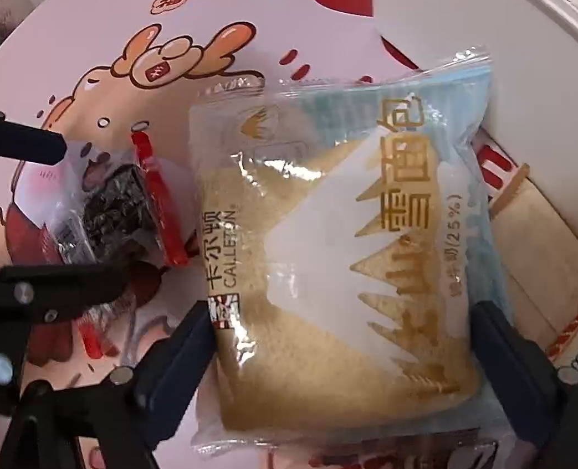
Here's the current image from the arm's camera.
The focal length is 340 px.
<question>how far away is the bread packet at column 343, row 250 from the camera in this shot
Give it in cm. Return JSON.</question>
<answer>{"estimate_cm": 9.7}</answer>
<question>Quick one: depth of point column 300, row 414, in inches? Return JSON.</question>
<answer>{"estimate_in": 3.6}</answer>
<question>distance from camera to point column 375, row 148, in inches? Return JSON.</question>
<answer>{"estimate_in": 3.9}</answer>
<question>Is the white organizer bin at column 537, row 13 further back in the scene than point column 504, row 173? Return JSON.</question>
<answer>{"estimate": false}</answer>
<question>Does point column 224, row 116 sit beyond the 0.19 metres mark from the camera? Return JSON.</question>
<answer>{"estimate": false}</answer>
